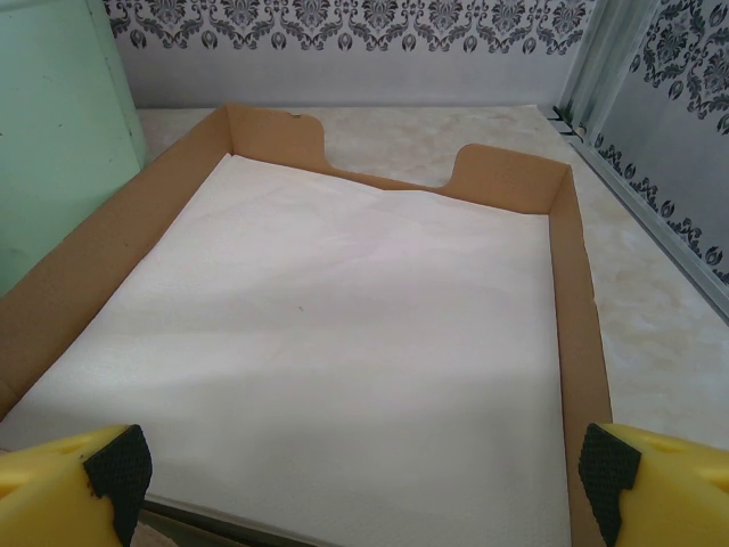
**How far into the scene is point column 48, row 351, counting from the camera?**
It's 0.177m away.

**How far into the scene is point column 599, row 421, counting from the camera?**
It's 0.145m away.

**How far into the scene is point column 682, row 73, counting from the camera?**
It's 0.362m away.

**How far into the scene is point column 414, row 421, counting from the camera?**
It's 0.170m away.

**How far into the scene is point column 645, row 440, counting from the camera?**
It's 0.080m away.

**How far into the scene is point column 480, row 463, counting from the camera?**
It's 0.160m away.

